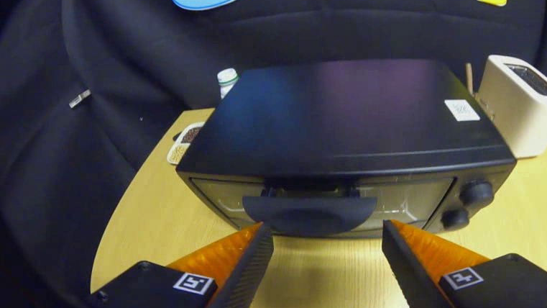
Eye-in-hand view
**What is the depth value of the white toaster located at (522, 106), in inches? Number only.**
8.9

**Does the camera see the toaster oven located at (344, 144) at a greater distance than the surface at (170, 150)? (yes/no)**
No.

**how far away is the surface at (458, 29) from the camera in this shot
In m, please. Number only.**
0.474

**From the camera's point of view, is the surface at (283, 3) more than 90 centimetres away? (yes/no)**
No.

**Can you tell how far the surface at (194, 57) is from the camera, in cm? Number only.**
71.7

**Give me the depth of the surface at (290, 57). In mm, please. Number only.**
683

